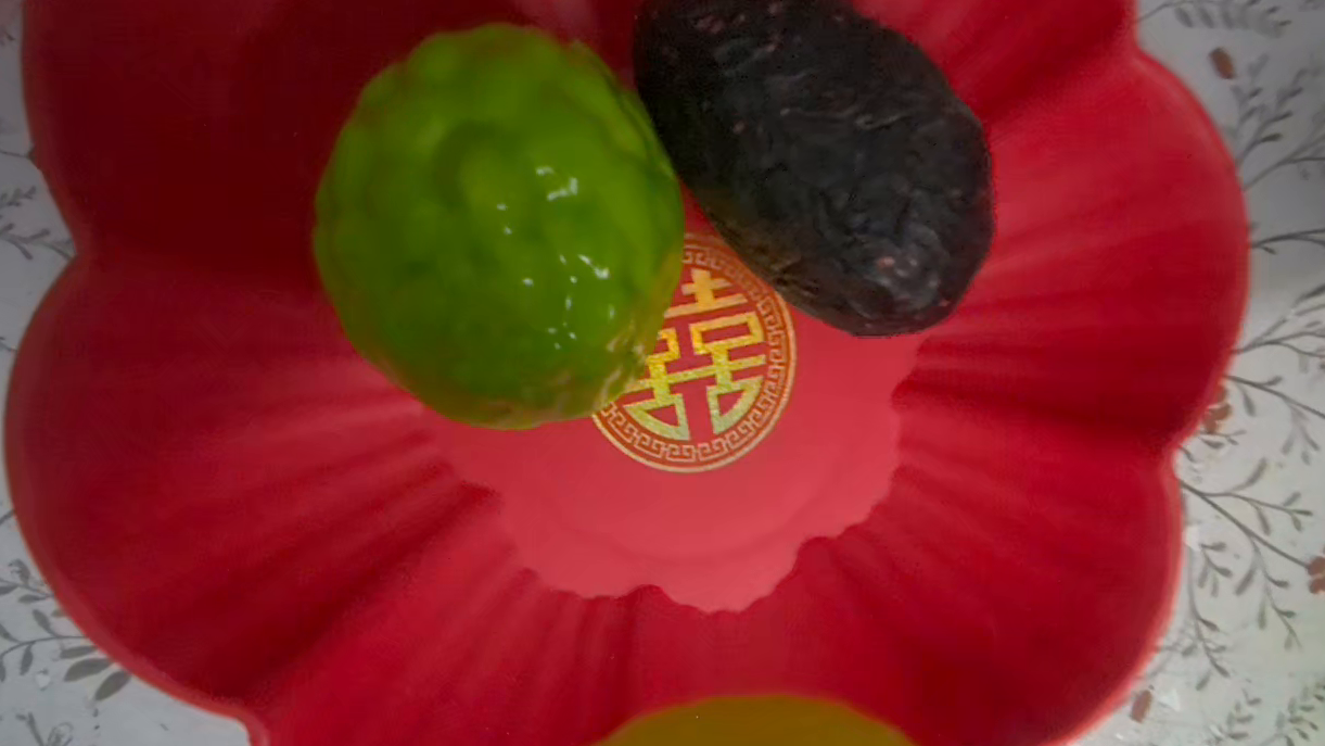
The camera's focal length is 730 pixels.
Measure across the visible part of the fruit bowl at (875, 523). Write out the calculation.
True size ~ 24.6 cm
Opposite edges: (16, 364), (1222, 364)
Apparent size = 1222 - 16 = 1206 px
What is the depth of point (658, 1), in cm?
14.9
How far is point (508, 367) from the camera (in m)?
0.132
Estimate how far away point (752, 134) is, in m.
0.146
